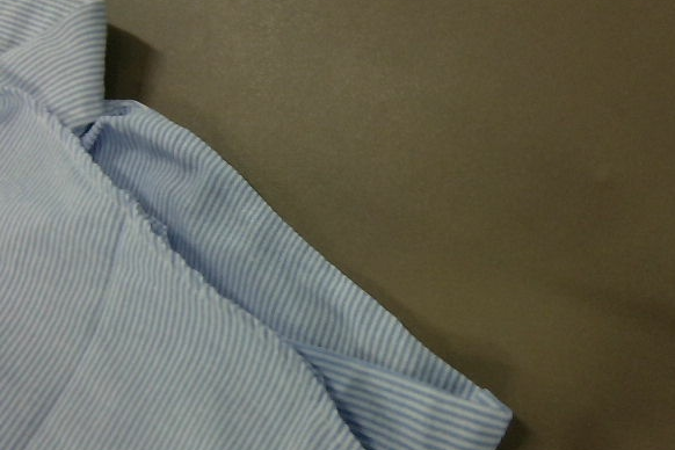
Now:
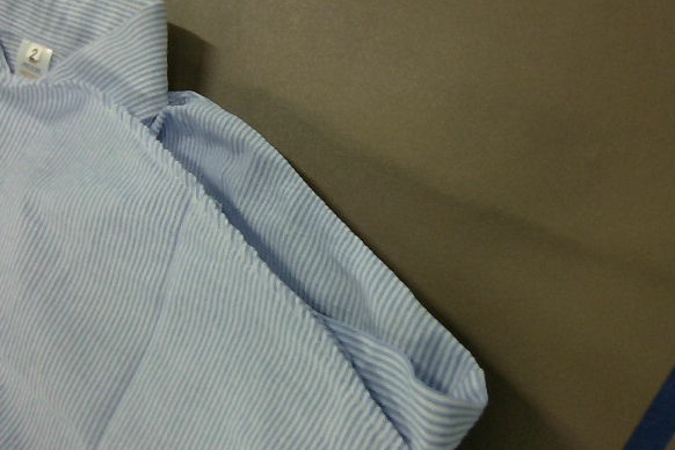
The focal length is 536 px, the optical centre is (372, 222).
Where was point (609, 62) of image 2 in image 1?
[620, 72]
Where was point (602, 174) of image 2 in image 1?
[617, 196]
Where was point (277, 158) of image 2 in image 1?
[237, 178]
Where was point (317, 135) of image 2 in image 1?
[286, 149]
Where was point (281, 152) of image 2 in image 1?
[241, 172]
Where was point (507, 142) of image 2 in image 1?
[507, 159]
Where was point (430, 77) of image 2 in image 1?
[419, 86]
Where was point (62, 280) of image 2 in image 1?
out of view
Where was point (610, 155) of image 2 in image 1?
[626, 175]
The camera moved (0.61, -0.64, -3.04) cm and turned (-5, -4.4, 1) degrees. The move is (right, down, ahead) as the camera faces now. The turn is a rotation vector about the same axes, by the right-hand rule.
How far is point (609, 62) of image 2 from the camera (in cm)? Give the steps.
Same point in image 1: (620, 72)
Lens distortion: small
Without the rotation = (620, 72) rotated by (5, 4.4, -1) degrees = (677, 8)
Parallax in x = 677 − 609 = 68 px
Pixels from centre = 677 − 372 = 305 px
Depth = (focal length × move right − pixels from centre × move ahead) / parallax = (536 × 0.61 − 305 × (-3.04)) / 68 = (326.96 − (-927.2)) / 68 = 1254.16 / 68 = 18.4 cm
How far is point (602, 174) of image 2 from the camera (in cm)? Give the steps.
Same point in image 1: (617, 196)
Lens distortion: small
Without the rotation = (617, 196) rotated by (5, 4.4, -1) degrees = (670, 142)
Parallax in x = 670 − 602 = 68 px
Pixels from centre = 670 − 372 = 298 px
Depth = (focal length × move right − pixels from centre × move ahead) / parallax = (536 × 0.61 − 298 × (-3.04)) / 68 = (326.96 − (-905.92)) / 68 = 1232.88 / 68 = 18.1 cm
